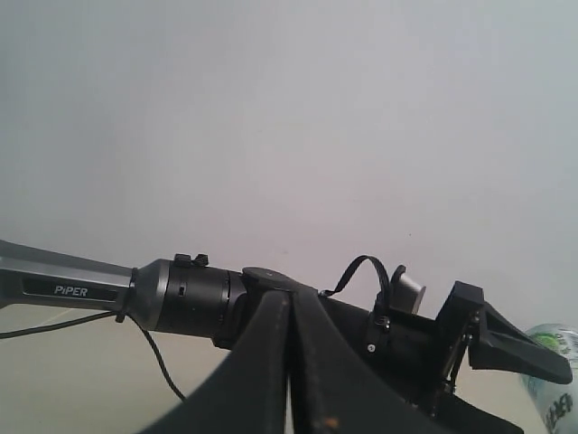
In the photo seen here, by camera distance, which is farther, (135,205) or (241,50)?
(135,205)

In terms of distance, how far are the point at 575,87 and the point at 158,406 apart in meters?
0.68

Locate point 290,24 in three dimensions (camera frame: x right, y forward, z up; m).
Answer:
(0.004, 0.680, 0.267)

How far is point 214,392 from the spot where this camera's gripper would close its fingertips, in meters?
0.05

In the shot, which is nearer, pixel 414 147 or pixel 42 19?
pixel 414 147

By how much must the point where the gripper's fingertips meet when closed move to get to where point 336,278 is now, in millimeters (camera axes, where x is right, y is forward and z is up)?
(85, 653, -103)

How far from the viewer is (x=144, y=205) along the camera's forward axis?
2.933 feet

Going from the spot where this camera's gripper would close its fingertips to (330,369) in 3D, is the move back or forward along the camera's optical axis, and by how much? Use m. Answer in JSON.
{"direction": "back", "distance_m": 0.041}

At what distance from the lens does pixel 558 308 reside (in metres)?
0.64

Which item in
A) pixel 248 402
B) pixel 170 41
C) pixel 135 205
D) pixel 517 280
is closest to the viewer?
pixel 248 402

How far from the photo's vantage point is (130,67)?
2.651 feet

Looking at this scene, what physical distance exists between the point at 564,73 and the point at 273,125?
410 millimetres

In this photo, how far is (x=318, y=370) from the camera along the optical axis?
7.9 cm

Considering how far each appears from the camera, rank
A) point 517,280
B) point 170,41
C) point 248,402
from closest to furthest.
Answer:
point 248,402 < point 517,280 < point 170,41

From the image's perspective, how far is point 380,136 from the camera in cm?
67.3

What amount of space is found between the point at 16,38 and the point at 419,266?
87.7cm

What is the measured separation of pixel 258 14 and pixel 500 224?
478mm

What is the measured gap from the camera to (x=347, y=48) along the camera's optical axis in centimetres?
65.7

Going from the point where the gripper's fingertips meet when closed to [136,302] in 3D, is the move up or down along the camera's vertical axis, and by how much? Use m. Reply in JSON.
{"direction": "down", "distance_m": 0.054}

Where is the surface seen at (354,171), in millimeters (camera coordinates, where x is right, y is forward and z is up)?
(106, 704, 46)

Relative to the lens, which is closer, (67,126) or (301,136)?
(301,136)

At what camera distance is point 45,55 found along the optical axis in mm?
872

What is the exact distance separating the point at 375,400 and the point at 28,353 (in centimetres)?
92.8

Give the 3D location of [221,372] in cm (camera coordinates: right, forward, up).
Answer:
(-1.2, 7.8, -3.0)

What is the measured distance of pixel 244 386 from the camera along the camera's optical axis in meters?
0.07

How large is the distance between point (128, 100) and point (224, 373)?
83.3cm

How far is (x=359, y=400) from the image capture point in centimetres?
7.0
